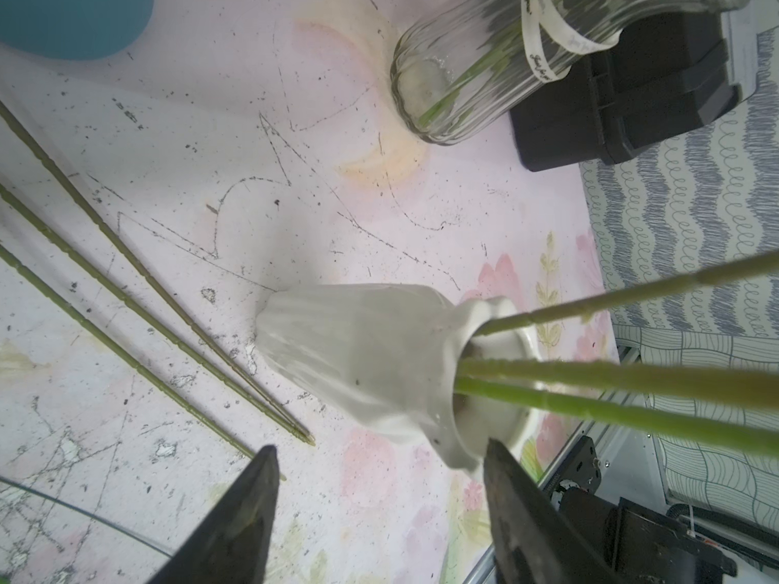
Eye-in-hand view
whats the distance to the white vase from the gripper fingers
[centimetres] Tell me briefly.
3.7 centimeters away.

